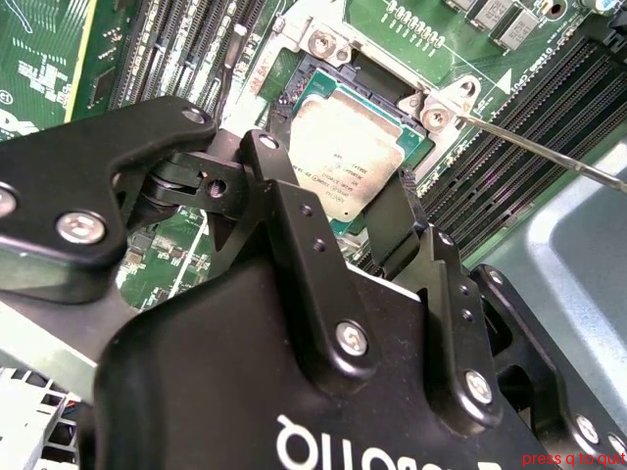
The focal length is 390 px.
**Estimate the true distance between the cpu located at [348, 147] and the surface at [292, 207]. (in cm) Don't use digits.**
Five centimetres.

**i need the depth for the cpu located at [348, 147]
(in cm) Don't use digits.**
Fourteen centimetres.

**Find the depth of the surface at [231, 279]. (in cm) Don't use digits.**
Eight centimetres.

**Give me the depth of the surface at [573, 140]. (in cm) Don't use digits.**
Fourteen centimetres.

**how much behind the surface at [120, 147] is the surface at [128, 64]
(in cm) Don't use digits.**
Four centimetres.

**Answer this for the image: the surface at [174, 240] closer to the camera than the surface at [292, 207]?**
No.

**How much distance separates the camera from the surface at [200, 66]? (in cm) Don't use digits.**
Thirteen centimetres.

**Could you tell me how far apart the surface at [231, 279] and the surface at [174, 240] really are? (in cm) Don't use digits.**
Eleven centimetres.

